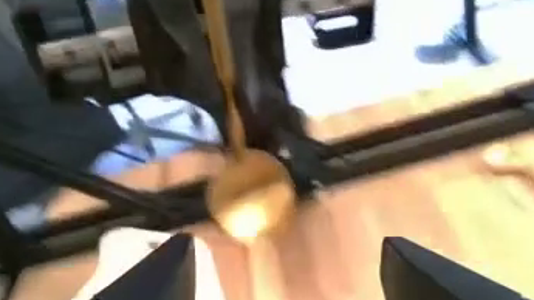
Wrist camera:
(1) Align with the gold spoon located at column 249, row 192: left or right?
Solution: The side of the gripper that the gold spoon located at column 249, row 192 is on is the left.
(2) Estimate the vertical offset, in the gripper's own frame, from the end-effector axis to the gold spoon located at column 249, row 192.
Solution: For the arm to point straight at the gold spoon located at column 249, row 192, its up/down shift in gripper coordinates is 0.032 metres down.
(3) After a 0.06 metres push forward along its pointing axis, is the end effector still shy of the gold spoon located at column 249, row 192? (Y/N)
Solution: Y
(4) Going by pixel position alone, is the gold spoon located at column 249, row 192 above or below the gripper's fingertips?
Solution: In the image, the gold spoon located at column 249, row 192 is above the gripper's fingertips.
